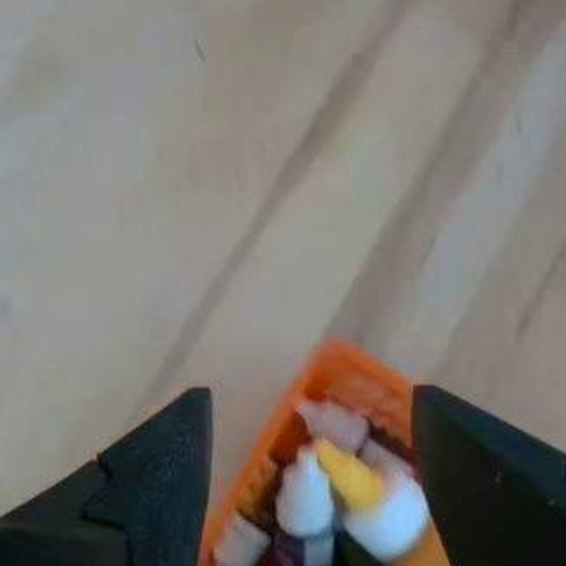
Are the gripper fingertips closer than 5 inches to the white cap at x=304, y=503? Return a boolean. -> true
